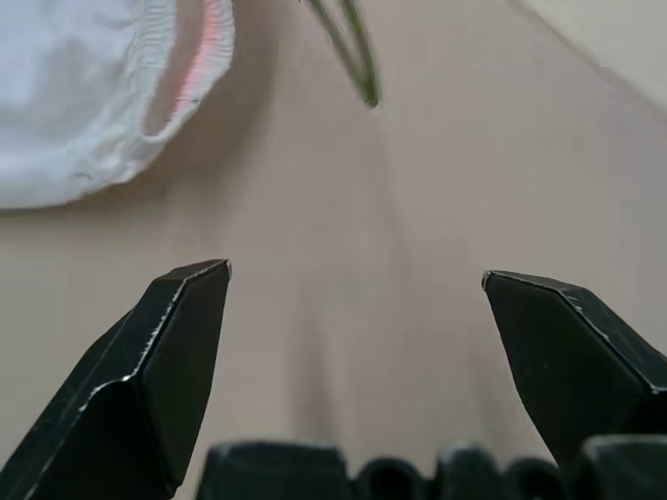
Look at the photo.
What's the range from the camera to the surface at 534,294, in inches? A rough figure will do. Roughly 3 in from the viewpoint.
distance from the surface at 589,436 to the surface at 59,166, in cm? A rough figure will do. Around 22 cm.
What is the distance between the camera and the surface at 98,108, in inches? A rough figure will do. Roughly 8 in.
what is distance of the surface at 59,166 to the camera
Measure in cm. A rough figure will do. The surface at 59,166 sits about 19 cm away.
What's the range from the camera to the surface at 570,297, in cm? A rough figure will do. It's about 7 cm away.
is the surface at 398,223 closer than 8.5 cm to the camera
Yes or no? No.
